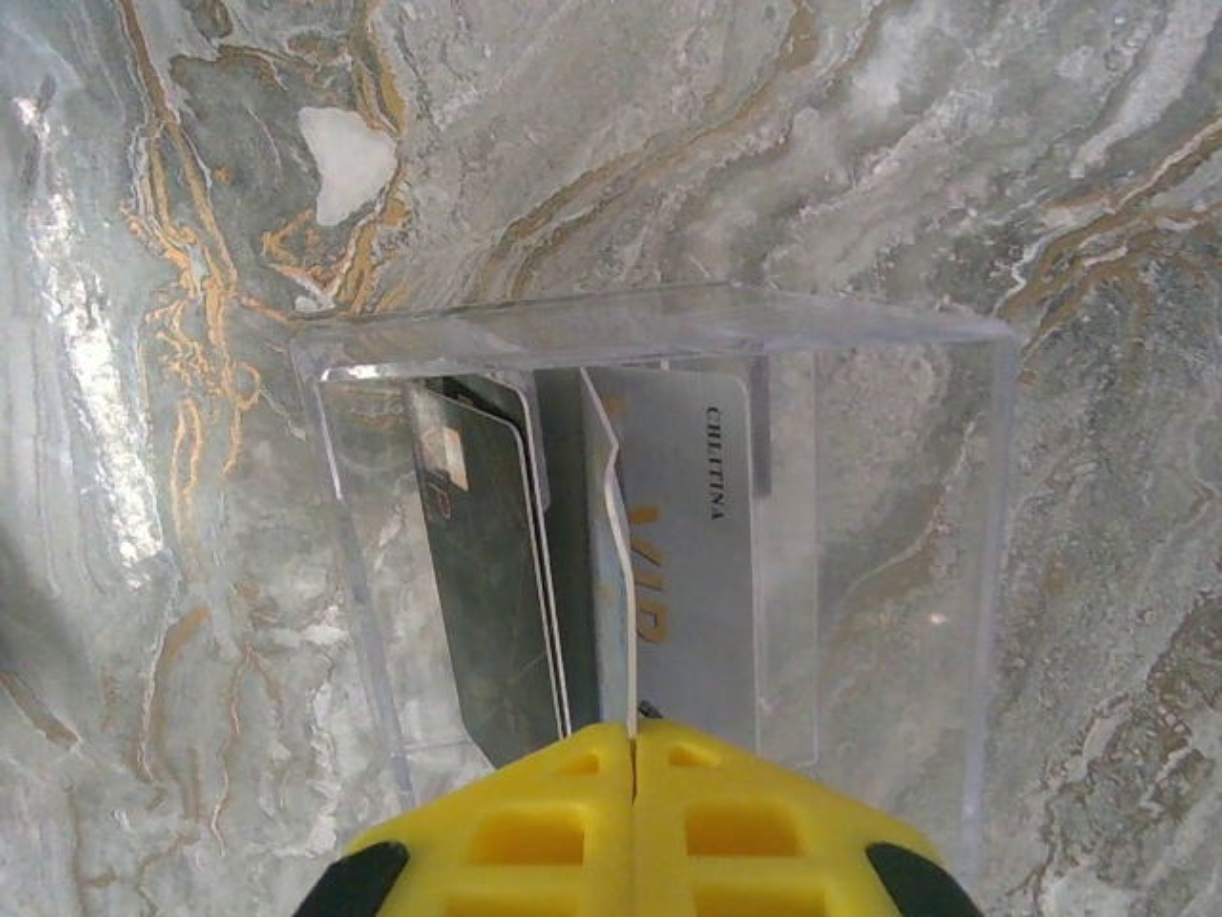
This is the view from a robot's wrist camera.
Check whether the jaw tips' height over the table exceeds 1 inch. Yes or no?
Yes

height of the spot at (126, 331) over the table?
It's 0.0 inches up.

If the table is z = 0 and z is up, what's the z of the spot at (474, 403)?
It's 1.5 inches up.

